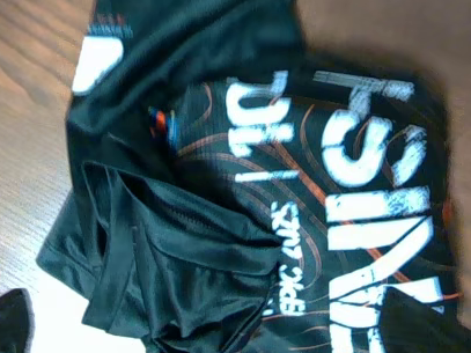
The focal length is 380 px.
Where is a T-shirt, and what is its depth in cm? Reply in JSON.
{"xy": [255, 211], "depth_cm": 18.6}
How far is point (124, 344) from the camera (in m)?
0.271
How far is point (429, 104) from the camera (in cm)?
20.2
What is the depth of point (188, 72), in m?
0.234
